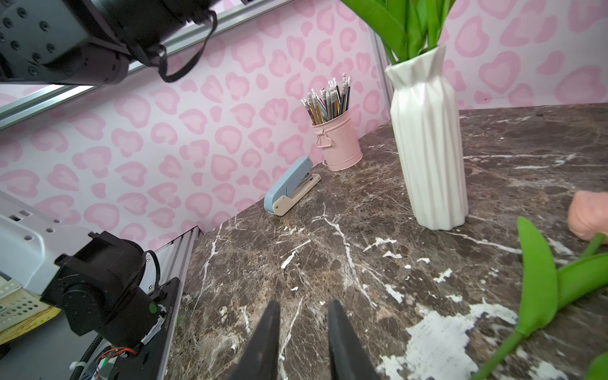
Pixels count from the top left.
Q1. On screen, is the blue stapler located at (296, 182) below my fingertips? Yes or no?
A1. No

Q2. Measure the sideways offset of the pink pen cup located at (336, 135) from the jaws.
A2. Right: 2.9 inches

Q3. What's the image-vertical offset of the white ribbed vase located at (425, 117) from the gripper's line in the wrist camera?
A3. Up: 2.2 inches

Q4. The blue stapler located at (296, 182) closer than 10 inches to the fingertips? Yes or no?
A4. No

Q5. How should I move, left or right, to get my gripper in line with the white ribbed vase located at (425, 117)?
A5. Right

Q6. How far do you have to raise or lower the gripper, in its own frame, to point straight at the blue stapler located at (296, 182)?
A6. Down: 4.3 inches

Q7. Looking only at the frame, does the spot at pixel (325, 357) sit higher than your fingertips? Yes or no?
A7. No

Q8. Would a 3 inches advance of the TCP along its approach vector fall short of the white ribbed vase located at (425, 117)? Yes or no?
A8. Yes

